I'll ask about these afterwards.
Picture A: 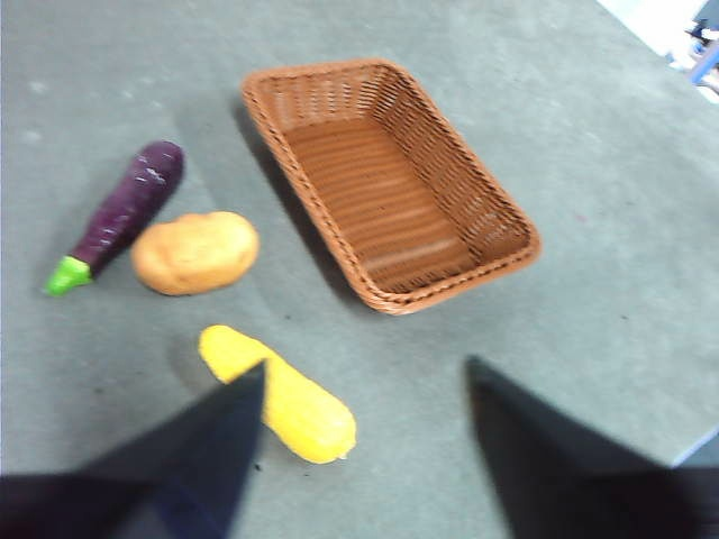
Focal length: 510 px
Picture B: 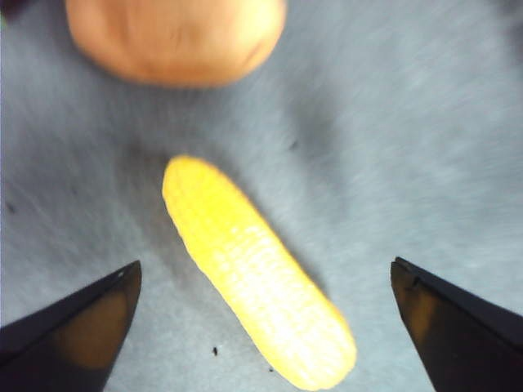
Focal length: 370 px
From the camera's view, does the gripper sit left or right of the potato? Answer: right
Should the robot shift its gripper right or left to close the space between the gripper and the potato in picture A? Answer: left
